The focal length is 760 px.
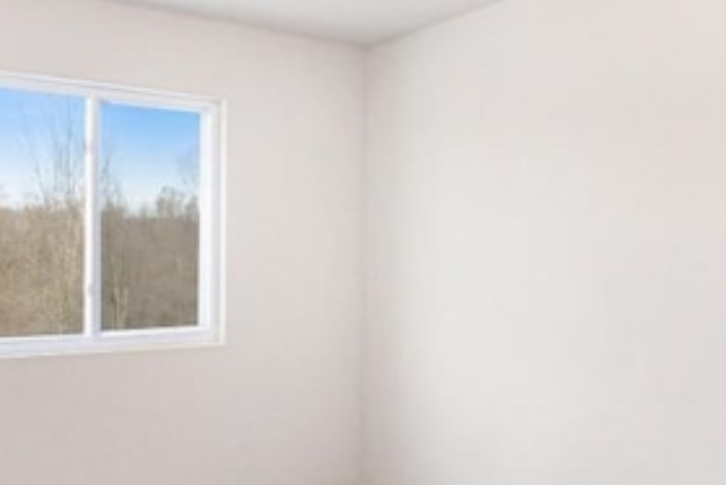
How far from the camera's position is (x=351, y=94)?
4.18 m

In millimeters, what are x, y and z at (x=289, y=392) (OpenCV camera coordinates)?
(-402, 781, 3932)

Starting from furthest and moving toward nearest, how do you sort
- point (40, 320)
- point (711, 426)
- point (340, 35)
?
point (340, 35) → point (40, 320) → point (711, 426)

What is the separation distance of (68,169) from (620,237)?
2.34 meters

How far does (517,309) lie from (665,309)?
0.67 metres

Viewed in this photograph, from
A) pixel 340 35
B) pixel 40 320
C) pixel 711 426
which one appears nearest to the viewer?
pixel 711 426

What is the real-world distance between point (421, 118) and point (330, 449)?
1805 mm

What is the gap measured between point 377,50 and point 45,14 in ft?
5.72

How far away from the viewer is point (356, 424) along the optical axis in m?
4.20

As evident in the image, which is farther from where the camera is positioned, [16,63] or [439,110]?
[439,110]

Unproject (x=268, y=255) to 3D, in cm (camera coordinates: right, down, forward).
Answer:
(-50, 7, 387)

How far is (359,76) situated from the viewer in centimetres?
421

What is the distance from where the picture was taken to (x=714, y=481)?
8.84 ft

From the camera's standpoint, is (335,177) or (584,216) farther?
(335,177)

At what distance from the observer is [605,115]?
3064 mm

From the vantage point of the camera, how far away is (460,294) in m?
3.65

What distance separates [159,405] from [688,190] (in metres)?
2.39

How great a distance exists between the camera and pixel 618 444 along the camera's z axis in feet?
9.77

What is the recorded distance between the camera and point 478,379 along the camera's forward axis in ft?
11.7

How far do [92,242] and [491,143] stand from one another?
1864mm

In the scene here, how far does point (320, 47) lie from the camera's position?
404 centimetres

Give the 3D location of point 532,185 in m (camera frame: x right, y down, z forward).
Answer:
(0.70, -0.24, 3.34)

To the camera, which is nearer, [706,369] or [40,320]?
[706,369]
